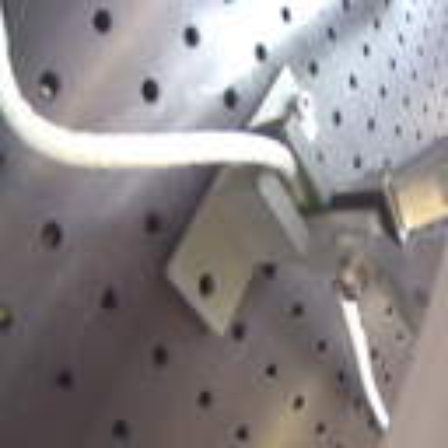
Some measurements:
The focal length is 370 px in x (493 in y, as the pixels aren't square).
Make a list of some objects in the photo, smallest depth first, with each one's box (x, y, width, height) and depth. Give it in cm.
1. white rope: [0, 7, 298, 179], 7.8 cm
2. gray metal bracket: [164, 66, 168, 270], 12.8 cm
3. white rope: [340, 298, 48, 132], 16.6 cm

